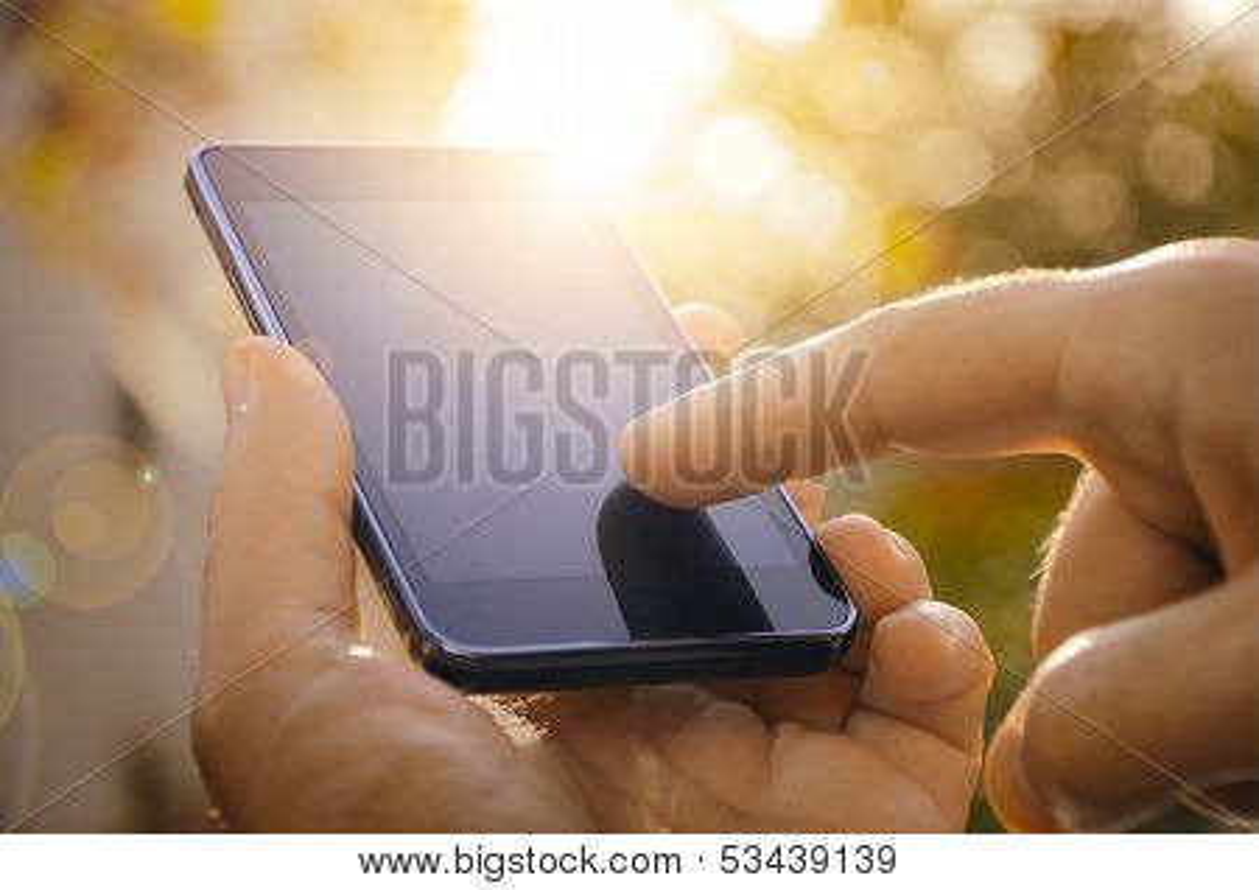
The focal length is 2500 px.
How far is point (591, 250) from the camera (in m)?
0.41
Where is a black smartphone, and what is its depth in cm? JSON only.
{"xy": [507, 421], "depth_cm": 38.2}
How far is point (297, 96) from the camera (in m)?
0.51
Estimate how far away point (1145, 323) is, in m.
0.30
